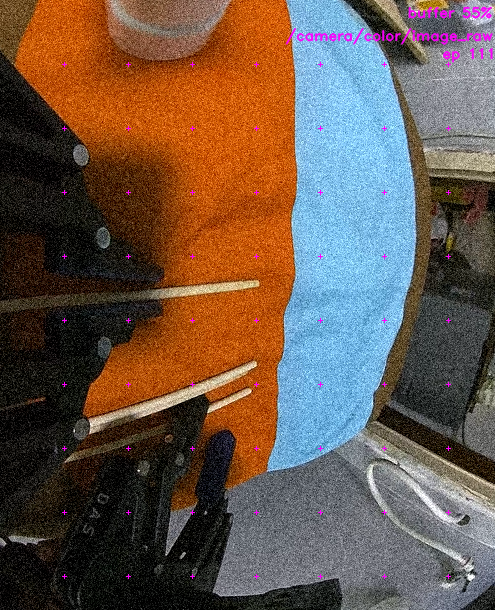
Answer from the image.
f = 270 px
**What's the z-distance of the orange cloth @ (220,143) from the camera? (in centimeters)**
11.2

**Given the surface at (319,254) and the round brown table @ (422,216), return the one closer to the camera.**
surface at (319,254)

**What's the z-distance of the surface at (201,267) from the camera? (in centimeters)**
12.6

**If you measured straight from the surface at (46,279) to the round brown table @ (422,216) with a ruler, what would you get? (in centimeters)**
30.9

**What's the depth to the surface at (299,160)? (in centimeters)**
13.8

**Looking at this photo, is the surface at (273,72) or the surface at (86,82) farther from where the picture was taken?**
surface at (273,72)

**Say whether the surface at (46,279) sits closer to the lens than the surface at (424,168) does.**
yes

